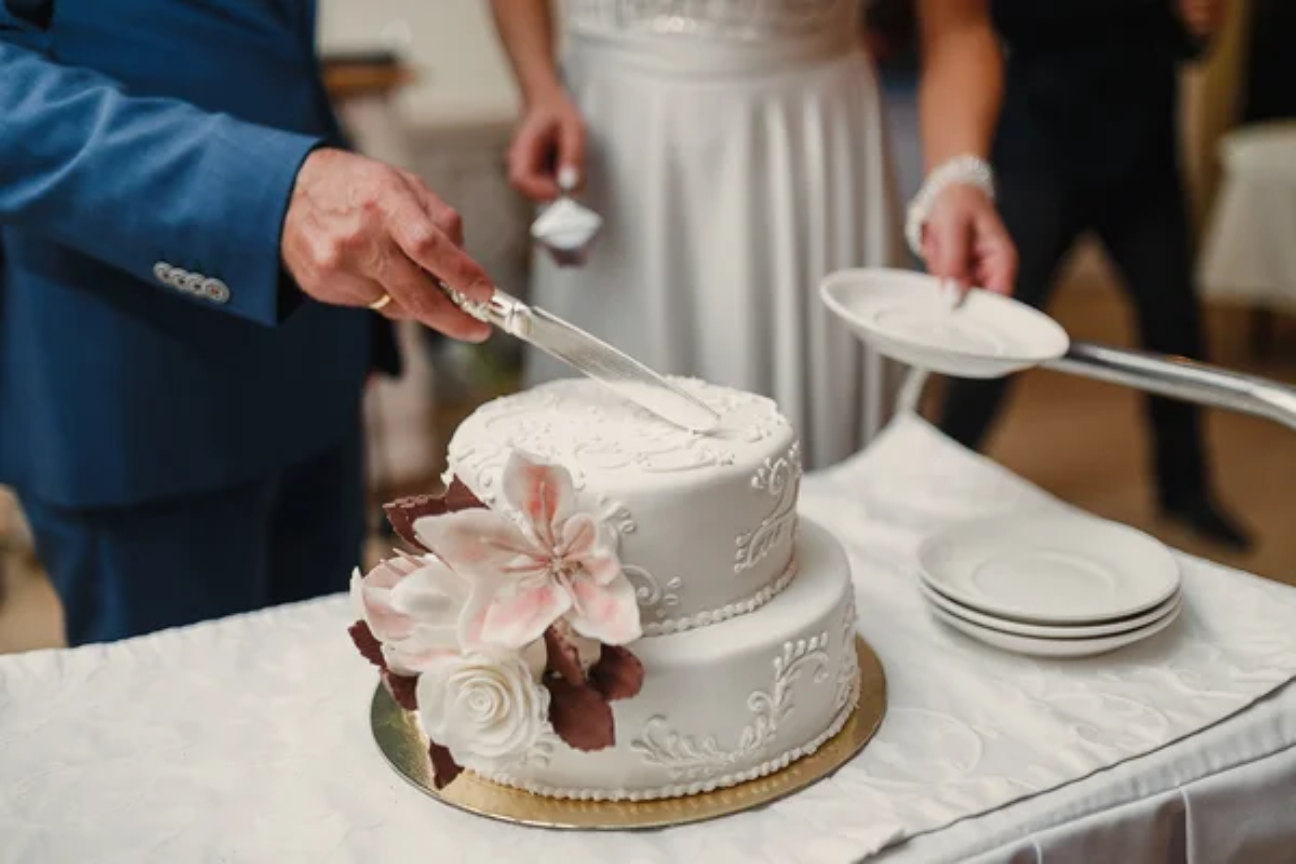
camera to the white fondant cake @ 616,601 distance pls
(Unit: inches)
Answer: Roughly 43.9 in.
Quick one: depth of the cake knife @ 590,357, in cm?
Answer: Depth: 125.0 cm.
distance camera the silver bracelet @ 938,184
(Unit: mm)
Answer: 1663 mm.
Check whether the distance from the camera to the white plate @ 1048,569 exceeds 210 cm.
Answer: no
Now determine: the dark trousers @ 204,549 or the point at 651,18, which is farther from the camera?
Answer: The more distant is the point at 651,18.
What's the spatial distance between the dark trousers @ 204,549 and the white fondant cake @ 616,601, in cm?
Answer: Approximately 46.8 cm.
